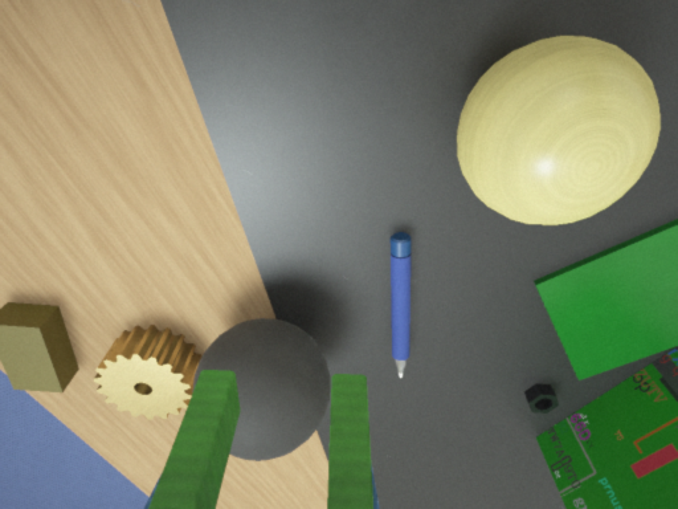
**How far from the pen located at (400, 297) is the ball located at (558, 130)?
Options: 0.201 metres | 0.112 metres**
0.112 metres

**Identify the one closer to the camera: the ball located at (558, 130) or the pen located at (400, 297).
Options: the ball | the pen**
the ball

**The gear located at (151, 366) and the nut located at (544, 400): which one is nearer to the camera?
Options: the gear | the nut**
the gear

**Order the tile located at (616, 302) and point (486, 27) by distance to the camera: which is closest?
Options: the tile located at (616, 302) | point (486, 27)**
point (486, 27)

